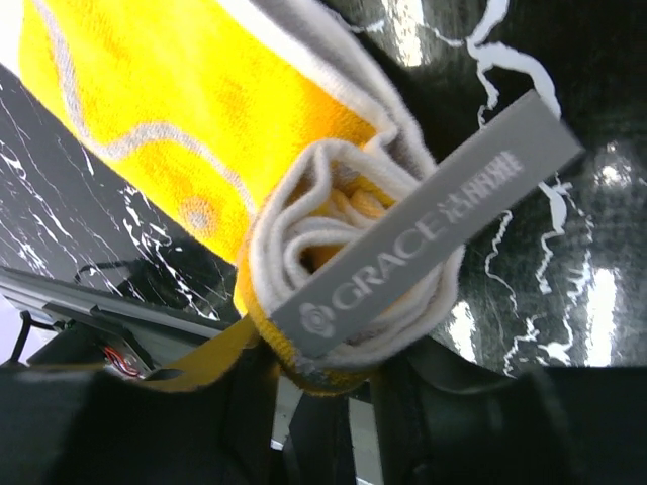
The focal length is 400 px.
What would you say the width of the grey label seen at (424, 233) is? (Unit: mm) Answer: Around 16mm, I'd say.
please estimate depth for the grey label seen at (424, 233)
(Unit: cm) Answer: About 8.8cm from the camera.
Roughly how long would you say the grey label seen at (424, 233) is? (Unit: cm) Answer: Probably 7.9cm.
